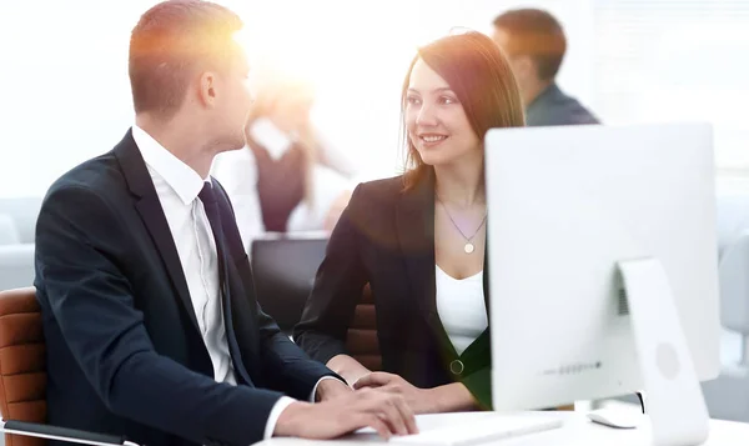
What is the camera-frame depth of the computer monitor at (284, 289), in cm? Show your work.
Edge pixels: (289, 232), (288, 334)
Physical size across the line of sight ≈ 20.1 cm
Apparent size = √((289 - 288)² + (334 - 232)²) = 102 px
Focal length ≈ 1750 px
Distance = focal length × physical size / apparent size = 1750 × 20.1 / 102 = 344.9 cm
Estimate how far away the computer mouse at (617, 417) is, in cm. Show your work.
Edge pixels: (587, 416), (640, 421)
Physical size across the line of sight ≈ 7.6 cm
Apparent size = √((640 - 587)² + (421 - 416)²) = 53 px
Distance = focal length × physical size / apparent size = 1750 × 7.6 / 53 = 250.9 cm
